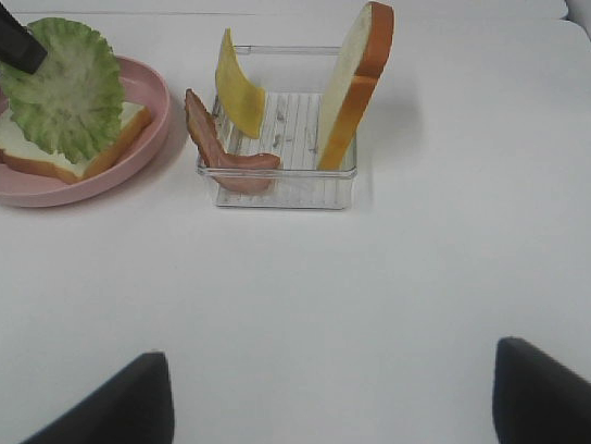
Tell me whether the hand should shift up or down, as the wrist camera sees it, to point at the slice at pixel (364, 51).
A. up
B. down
A
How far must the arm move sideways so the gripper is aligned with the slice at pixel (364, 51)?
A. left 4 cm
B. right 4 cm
B
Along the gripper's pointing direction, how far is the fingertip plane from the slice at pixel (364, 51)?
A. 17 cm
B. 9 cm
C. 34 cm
C
